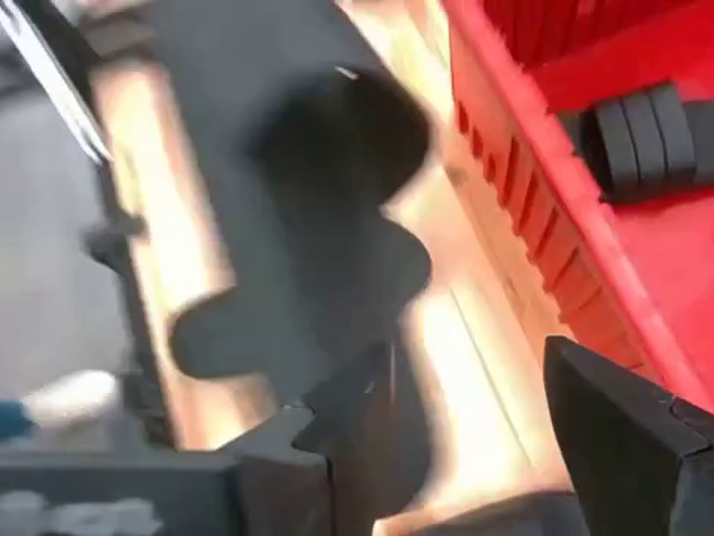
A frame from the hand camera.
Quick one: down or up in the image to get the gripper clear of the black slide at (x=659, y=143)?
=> down
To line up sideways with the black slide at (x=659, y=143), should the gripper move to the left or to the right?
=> right
